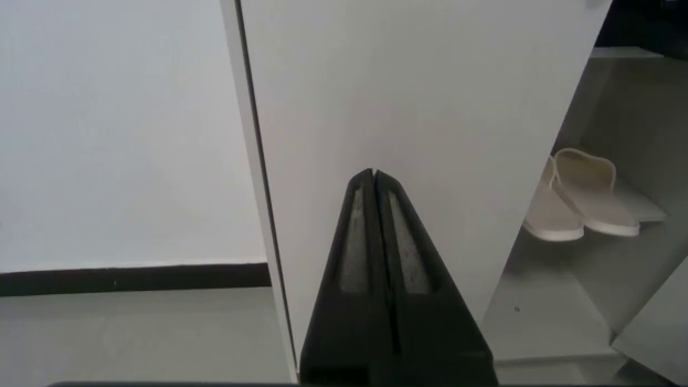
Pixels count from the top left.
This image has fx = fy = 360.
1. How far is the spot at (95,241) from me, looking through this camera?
approx. 63.6 centimeters
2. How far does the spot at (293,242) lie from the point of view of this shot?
approx. 30.3 centimeters
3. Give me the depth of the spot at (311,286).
approx. 34.2 centimeters
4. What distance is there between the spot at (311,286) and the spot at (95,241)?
approx. 50.4 centimeters
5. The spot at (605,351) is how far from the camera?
approx. 50.2 centimeters
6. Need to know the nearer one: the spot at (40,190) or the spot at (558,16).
the spot at (558,16)
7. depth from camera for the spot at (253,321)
approx. 66.0 centimeters
